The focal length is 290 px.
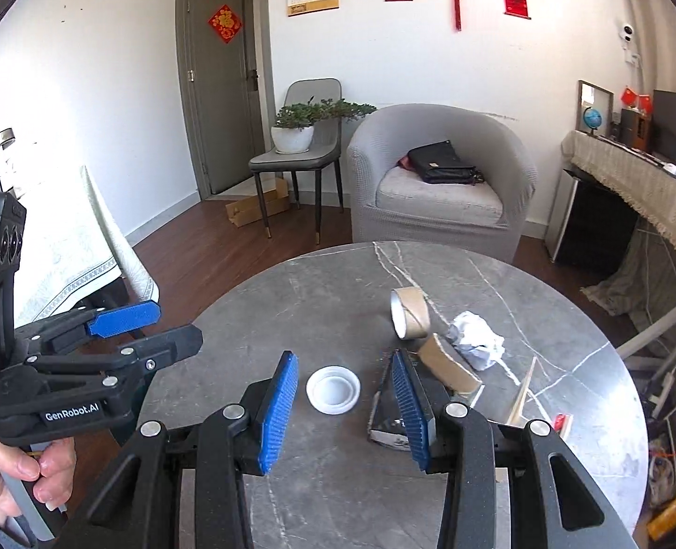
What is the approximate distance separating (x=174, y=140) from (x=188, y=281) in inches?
51.79

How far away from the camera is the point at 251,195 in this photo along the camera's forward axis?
218.4 centimetres

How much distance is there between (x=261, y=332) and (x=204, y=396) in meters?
0.09

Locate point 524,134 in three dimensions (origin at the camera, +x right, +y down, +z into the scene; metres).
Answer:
(0.980, -0.752, 1.156)

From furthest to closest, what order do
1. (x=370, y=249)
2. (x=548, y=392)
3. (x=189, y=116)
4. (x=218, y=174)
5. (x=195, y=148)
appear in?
(x=218, y=174)
(x=195, y=148)
(x=189, y=116)
(x=370, y=249)
(x=548, y=392)

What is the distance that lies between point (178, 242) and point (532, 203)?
215.3 cm

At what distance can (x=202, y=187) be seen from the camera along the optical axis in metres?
2.18

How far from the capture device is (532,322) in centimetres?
25.5

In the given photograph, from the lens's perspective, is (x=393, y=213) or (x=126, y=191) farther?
(x=126, y=191)

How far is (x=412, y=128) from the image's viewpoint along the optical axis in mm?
1243

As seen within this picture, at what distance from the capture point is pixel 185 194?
2.06m

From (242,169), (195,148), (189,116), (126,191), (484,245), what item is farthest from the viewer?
(242,169)

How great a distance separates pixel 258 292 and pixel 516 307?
29.7 centimetres

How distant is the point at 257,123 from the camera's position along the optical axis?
8.191ft

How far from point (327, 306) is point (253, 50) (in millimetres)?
2946

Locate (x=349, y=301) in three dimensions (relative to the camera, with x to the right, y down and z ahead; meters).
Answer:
(0.013, 0.028, 0.305)

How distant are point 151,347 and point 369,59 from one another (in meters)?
1.65

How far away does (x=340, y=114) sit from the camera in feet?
4.20

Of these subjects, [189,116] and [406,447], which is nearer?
[406,447]

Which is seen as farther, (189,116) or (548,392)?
(189,116)

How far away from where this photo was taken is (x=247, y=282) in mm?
341

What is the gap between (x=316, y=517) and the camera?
0.13 metres

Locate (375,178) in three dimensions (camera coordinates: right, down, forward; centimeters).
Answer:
(13.5, -35.1, 100.5)
